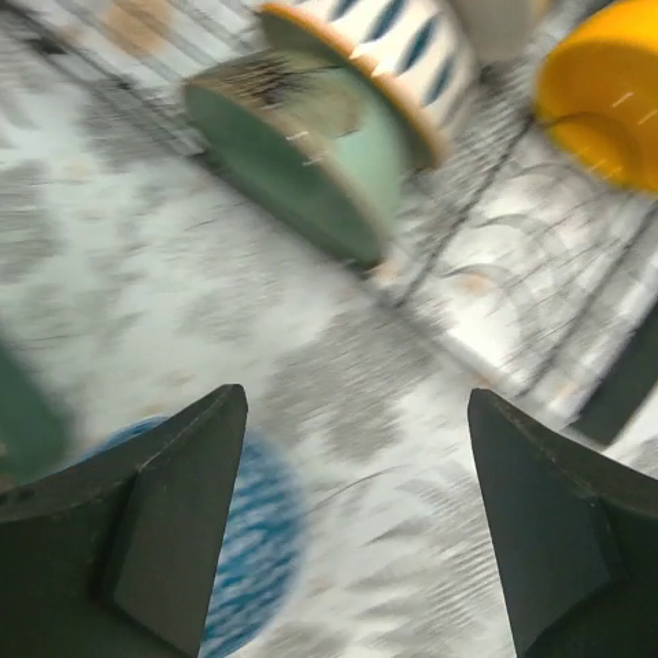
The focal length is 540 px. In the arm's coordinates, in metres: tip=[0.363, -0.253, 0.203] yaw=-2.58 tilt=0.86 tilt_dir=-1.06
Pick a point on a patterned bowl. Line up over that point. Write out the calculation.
Patterned bowl: pixel (409, 47)
Spot straight below the gripper: (343, 357)
Gap right in the image ≈ 0.022 m
Gap up in the image ≈ 0.128 m
Image right, in the arm's axes = (cos(yaw), sin(yaw)) = (cos(-2.58), sin(-2.58)) = (-0.846, -0.533)
Image up, in the arm's axes = (-sin(yaw), cos(yaw)) = (0.533, -0.846)
Move = gap right × image right + gap up × image up = 0.022 × (-0.846, -0.533) + 0.128 × (0.533, -0.846) = (0.050, -0.120) m
Target = tip + move = (0.363, -0.253) + (0.050, -0.120) = (0.413, -0.373) m
Distance to move = √(0.050² + (-0.120)²) = 0.130 m
Lined up to begin with (within 0.02 m)? 0.130 ≥ 0.02, so no
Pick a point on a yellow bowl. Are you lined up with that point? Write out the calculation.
Yellow bowl: pixel (655, 92)
Spot straight below the gripper: (343, 357)
Gap right in the image ≈ 0.140 m
Gap up in the image ≈ 0.126 m
Image right, in the arm's axes = (cos(yaw), sin(yaw)) = (cos(-2.58), sin(-2.58)) = (-0.846, -0.533)
Image up, in the arm's axes = (-sin(yaw), cos(yaw)) = (0.533, -0.846)
Move = gap right × image right + gap up × image up = 0.140 × (-0.846, -0.533) + 0.126 × (0.533, -0.846) = (-0.051, -0.181) m
Target = tip + move = (0.363, -0.253) + (-0.051, -0.181) = (0.312, -0.434) m
Distance to move = √((-0.051)² + (-0.181)²) = 0.188 m
Lined up (within 0.02 m)? 0.188 ≥ 0.02, so no
